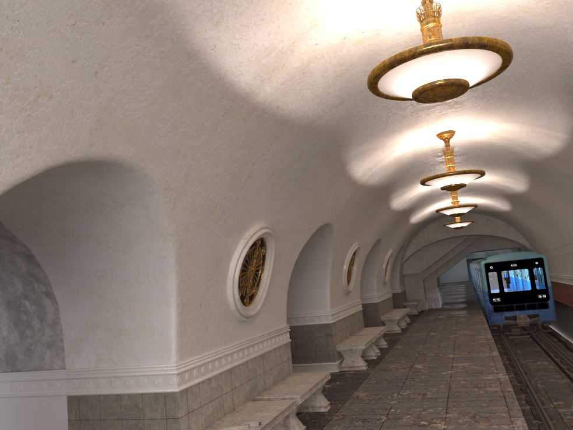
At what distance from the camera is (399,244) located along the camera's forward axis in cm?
1940

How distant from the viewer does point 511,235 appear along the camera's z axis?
21.1 meters

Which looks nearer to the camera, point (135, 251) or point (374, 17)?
point (374, 17)

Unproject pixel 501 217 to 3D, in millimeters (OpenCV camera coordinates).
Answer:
(8395, 91, 20132)

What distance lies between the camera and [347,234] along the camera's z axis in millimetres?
10932

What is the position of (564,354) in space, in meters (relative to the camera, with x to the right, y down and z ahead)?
(7.57, 3.79, 14.02)

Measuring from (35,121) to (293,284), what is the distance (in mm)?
8326

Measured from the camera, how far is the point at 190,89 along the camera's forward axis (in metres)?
3.79

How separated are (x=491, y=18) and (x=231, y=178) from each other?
2.79 meters

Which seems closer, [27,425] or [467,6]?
[467,6]

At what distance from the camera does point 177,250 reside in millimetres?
4806

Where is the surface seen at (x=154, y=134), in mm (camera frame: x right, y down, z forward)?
(-970, -594, 3796)

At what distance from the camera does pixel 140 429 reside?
4.96 metres

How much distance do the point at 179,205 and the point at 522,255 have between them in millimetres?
16243

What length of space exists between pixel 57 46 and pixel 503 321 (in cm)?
1807

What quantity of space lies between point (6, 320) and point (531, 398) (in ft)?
31.7

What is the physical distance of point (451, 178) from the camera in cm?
792

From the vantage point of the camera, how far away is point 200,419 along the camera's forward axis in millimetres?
5178

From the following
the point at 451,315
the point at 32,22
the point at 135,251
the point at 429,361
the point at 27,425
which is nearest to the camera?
the point at 32,22

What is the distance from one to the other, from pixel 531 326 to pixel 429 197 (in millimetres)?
9659

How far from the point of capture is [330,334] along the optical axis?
34.5 ft

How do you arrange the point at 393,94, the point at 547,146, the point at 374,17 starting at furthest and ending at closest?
the point at 547,146 > the point at 374,17 > the point at 393,94

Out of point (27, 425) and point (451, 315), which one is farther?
point (451, 315)
